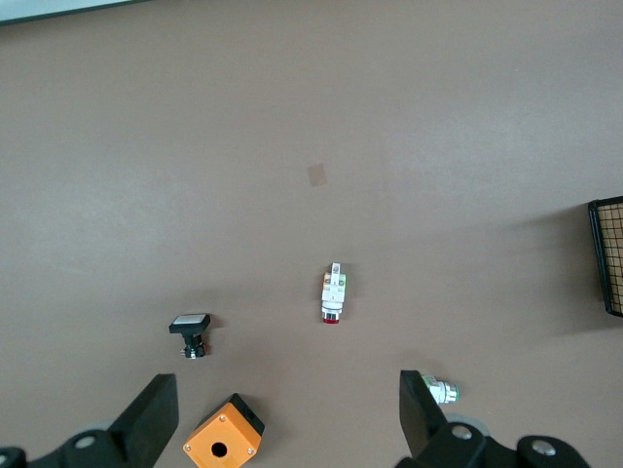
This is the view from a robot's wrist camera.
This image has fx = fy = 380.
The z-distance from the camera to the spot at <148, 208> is 55.1 centimetres.
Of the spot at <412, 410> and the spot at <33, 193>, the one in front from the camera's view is the spot at <412, 410>.
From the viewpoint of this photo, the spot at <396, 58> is 51.9 centimetres away.
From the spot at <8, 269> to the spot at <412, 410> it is 66.5 centimetres.
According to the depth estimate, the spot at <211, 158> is 54.1 centimetres from the camera.
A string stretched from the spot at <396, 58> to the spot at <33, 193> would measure 56.6 centimetres.
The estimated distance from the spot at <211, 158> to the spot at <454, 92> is 35.2 centimetres.
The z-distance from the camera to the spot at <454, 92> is 51.8 centimetres.
